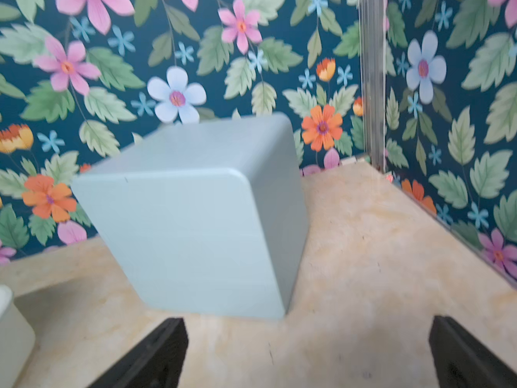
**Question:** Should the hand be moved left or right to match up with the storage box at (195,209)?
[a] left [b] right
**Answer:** [a]

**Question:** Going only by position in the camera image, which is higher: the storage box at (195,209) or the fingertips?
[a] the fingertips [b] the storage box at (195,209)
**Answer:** [b]

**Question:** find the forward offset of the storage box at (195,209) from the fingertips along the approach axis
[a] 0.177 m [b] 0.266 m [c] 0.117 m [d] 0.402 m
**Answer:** [c]

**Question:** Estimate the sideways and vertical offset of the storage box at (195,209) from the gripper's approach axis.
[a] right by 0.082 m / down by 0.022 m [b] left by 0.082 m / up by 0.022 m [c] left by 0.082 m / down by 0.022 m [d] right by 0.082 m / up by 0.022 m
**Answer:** [c]

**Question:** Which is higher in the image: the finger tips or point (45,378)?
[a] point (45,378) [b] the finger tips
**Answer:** [b]

